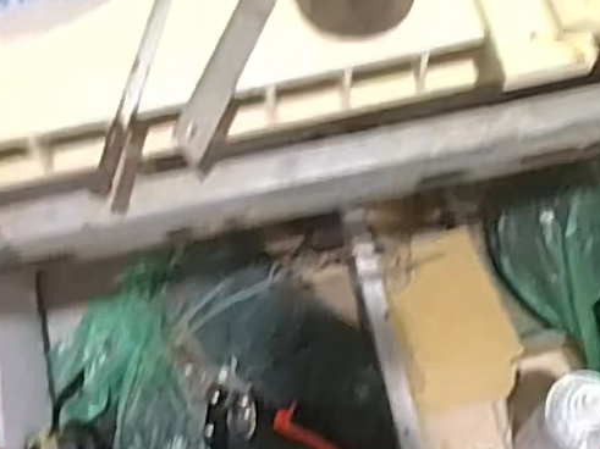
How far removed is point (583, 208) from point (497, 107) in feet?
1.10

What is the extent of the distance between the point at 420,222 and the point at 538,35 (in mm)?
521

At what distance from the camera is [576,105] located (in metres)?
0.40

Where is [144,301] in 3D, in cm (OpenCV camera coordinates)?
(-15.2, 7.6, 79.9)

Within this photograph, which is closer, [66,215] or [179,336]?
[66,215]

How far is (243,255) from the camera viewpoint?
0.81 meters

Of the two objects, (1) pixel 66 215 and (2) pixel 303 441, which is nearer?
(1) pixel 66 215

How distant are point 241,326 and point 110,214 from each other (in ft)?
1.31

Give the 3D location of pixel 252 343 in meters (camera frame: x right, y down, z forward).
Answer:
(-0.045, 0.113, 0.769)

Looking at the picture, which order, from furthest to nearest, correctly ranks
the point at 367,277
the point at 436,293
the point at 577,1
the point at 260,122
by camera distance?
the point at 436,293 → the point at 367,277 → the point at 260,122 → the point at 577,1

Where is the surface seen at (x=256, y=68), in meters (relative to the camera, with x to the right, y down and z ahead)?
(-0.020, -0.072, 0.375)

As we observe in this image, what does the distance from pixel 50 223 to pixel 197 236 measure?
278mm

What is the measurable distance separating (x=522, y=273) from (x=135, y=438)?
1.286 ft

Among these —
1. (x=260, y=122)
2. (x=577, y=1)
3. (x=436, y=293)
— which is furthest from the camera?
(x=436, y=293)

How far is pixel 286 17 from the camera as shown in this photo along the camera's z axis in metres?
0.39

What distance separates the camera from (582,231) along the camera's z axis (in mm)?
696

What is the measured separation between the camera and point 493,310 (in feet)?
2.53

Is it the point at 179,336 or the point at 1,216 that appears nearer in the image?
the point at 1,216

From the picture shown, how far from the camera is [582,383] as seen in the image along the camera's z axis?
2.073ft

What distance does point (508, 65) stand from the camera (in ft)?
1.15

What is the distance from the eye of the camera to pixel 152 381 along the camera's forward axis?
772 mm

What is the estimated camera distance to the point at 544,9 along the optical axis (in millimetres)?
358

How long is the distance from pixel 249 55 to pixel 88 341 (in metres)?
0.51
